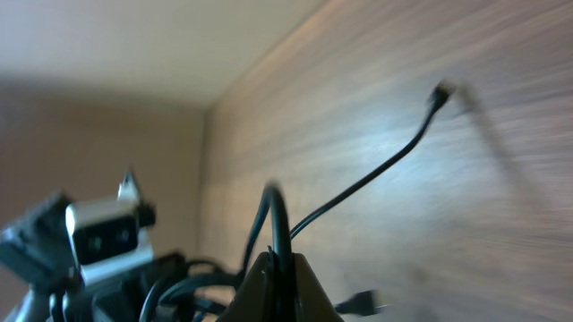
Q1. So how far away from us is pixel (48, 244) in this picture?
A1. 25.8 cm.

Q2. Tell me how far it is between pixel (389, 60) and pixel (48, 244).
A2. 39.6 cm.

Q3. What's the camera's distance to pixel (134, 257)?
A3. 23.4 cm.

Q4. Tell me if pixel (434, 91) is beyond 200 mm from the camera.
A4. Yes.

